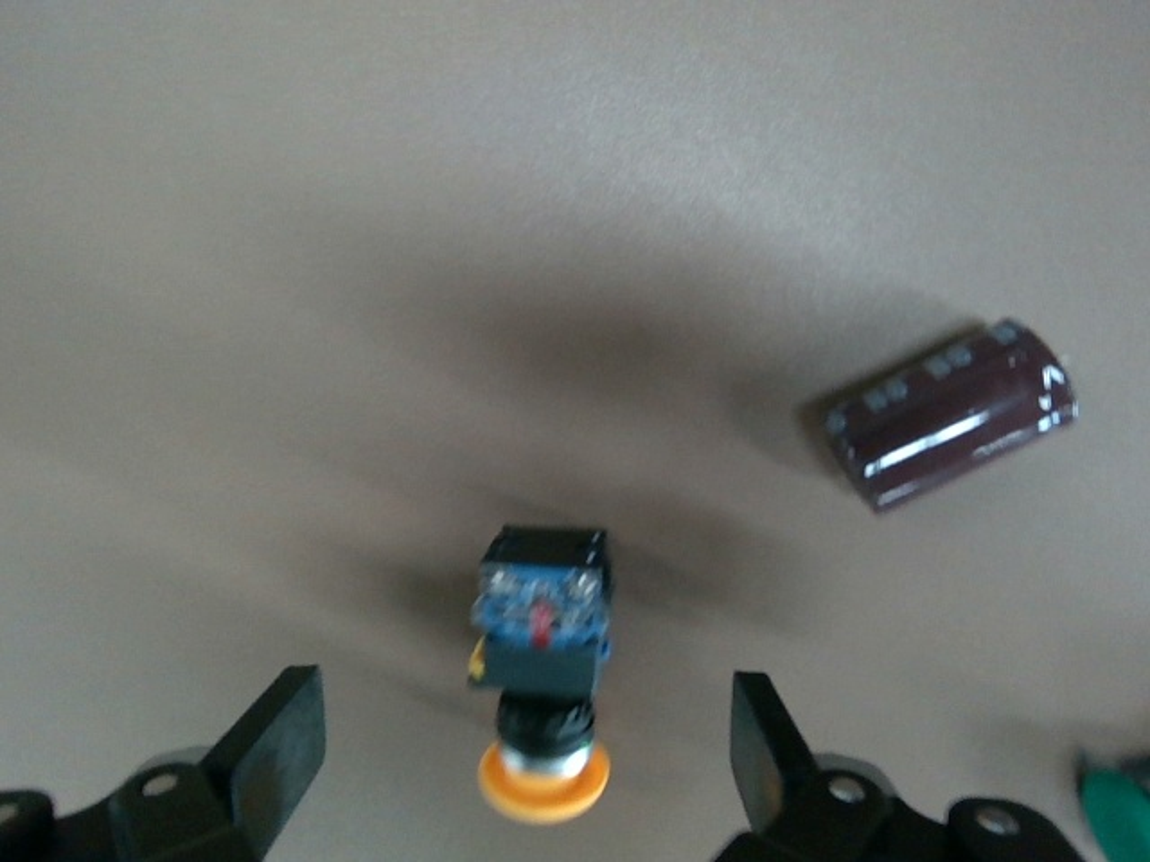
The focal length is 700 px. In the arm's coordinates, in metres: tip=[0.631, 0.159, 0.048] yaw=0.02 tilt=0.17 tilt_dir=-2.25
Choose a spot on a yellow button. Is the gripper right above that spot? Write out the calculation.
Yellow button: at (543, 733)
Spot straight below the gripper: (547, 634)
Error right in the picture ~ -0.003 m
Error up in the picture ~ -0.031 m
Picture right, in the arm's axes = (cos(yaw), sin(yaw)) = (cos(0.02), sin(0.02)) = (1.000, 0.020)
Picture up, in the arm's axes = (-sin(yaw), cos(yaw)) = (-0.020, 1.000)
Move = error right * picture right + error up * picture up = -0.003 * (1.000, 0.020) + (-0.031) * (-0.020, 1.000) = (-0.002, -0.031) m
Target = tip + move = (0.631, 0.159) + (-0.002, -0.031) = (0.629, 0.128) m
Length of the move = sqrt((-0.002)**2 + (-0.031)**2) = 0.031 m
Lined up (within 0.02 m)? 0.031 >= 0.02, so no
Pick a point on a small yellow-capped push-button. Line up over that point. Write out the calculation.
Small yellow-capped push-button: at (543, 679)
Spot straight below the gripper: (547, 634)
Error right in the picture ~ -0.002 m
Error up in the picture ~ -0.014 m
Picture right, in the arm's axes = (cos(yaw), sin(yaw)) = (cos(0.02), sin(0.02)) = (1.000, 0.020)
Picture up, in the arm's axes = (-sin(yaw), cos(yaw)) = (-0.020, 1.000)
Move = error right * picture right + error up * picture up = -0.002 * (1.000, 0.020) + (-0.014) * (-0.020, 1.000) = (-0.002, -0.014) m
Target = tip + move = (0.631, 0.159) + (-0.002, -0.014) = (0.629, 0.145) m
Length of the move = sqrt((-0.002)**2 + (-0.014)**2) = 0.014 m
Already lined up (within 0.02 m)? 0.014 < 0.02, so yes
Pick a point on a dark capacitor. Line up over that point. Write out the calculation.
Dark capacitor: at (949, 413)
Spot straight below the gripper: (547, 634)
Error right in the picture ~ 0.097 m
Error up in the picture ~ 0.061 m
Picture right, in the arm's axes = (cos(yaw), sin(yaw)) = (cos(0.02), sin(0.02)) = (1.000, 0.020)
Picture up, in the arm's axes = (-sin(yaw), cos(yaw)) = (-0.020, 1.000)
Move = error right * picture right + error up * picture up = 0.097 * (1.000, 0.020) + 0.061 * (-0.020, 1.000) = (0.096, 0.063) m
Target = tip + move = (0.631, 0.159) + (0.096, 0.063) = (0.727, 0.222) m
Length of the move = sqrt(0.096**2 + 0.063**2) = 0.115 m
Already lined up (within 0.02 m)? 0.115 >= 0.02, so no
